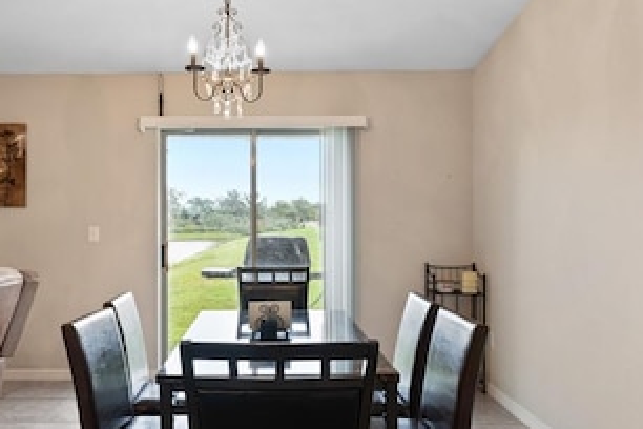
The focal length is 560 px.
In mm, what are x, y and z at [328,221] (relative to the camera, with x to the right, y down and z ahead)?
(34, 60, 4411)

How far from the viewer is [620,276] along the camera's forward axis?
8.62 feet

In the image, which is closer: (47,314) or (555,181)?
(555,181)

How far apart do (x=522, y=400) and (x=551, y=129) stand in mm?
1672

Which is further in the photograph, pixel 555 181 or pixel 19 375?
pixel 19 375

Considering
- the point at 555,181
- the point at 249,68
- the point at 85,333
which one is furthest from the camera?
the point at 555,181

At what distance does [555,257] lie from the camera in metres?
3.22

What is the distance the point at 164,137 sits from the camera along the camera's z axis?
430 centimetres

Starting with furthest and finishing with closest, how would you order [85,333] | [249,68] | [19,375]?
[19,375]
[249,68]
[85,333]

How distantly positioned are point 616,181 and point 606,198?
11 centimetres

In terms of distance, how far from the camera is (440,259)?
14.5 ft

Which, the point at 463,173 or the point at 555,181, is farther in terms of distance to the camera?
the point at 463,173

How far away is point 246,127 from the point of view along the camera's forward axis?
14.1 ft

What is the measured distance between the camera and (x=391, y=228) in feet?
14.4

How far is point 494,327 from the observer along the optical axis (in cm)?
405

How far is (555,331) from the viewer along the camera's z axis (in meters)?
3.20

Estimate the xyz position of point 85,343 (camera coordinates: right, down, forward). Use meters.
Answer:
(-0.78, 0.42, 1.76)

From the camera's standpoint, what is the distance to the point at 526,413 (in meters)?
3.54

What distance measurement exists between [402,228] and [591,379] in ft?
6.04

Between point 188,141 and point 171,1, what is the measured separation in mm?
1198

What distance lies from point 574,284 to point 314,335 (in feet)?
4.94

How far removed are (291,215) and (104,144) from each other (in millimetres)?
1556

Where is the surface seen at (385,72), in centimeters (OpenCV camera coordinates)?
(47, -109, 442)
